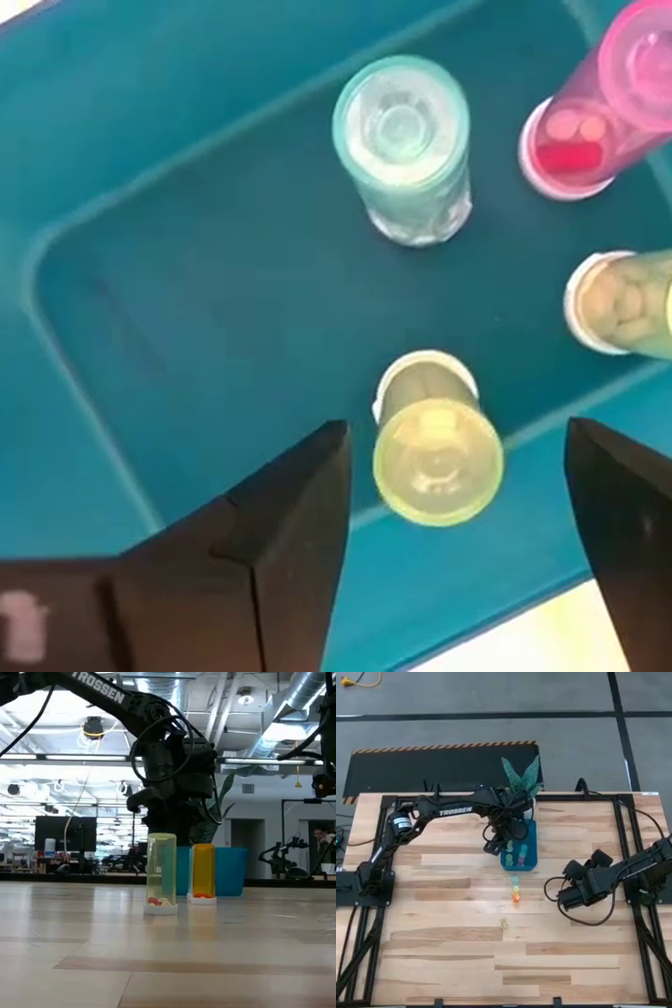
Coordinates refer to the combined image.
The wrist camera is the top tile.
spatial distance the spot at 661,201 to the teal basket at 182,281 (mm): 128
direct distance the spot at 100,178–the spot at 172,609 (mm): 140
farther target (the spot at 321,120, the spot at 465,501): spot at 321,120
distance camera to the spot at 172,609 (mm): 43
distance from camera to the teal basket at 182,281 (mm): 167
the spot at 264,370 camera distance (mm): 166
